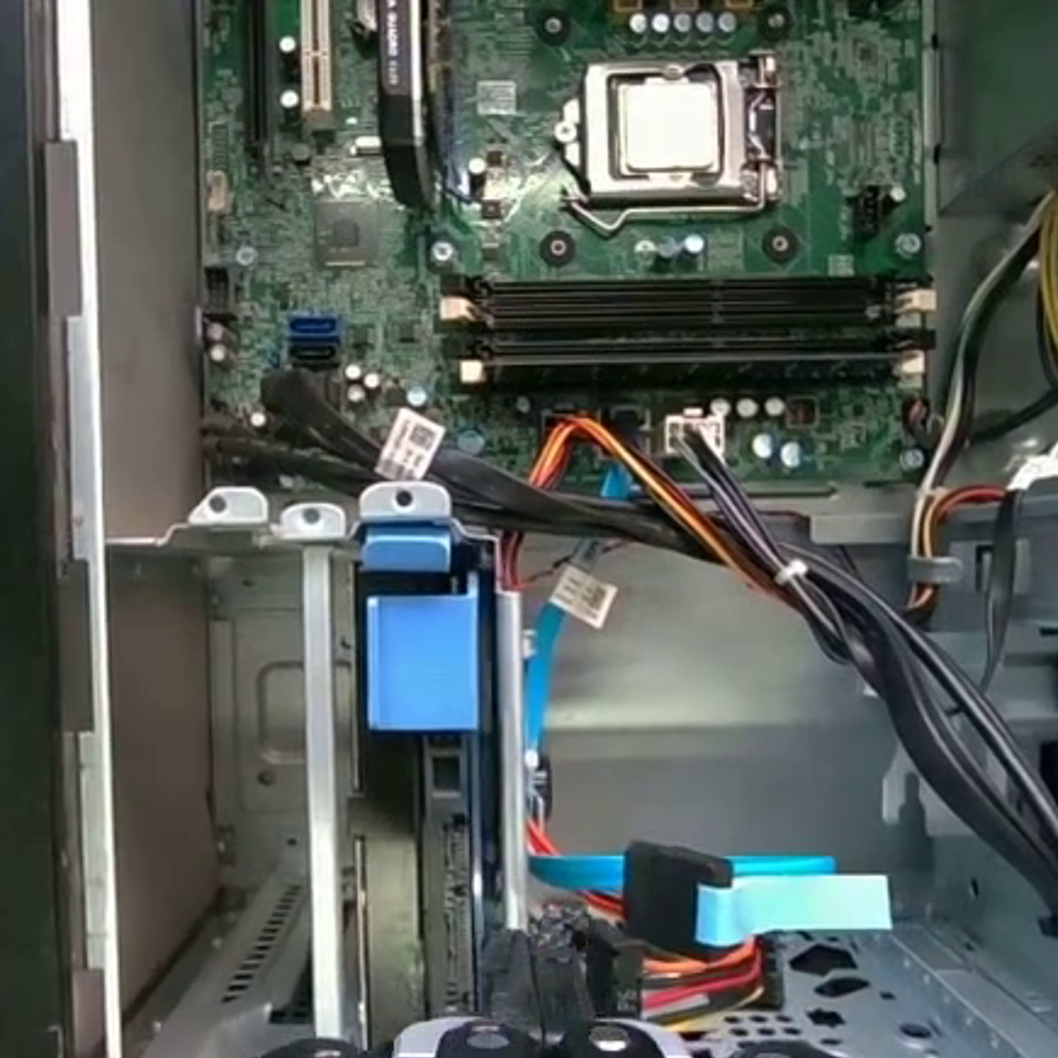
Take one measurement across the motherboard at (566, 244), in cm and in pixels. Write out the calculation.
Actual size ~ 24.3 cm
Edges: (205, 244), (927, 244)
Apparent size = 927 - 205 = 722 px
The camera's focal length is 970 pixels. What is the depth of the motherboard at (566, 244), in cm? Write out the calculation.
Depth = focal length * actual size / apparent size = 970 * 24.3 / 722 = 32.6 cm
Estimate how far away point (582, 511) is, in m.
0.265
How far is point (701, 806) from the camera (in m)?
0.346
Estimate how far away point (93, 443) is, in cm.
17.5
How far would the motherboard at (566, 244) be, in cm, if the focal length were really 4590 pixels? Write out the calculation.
Depth = focal length * actual size / apparent size = 4590 * 24.3 / 722 = 154.5 cm
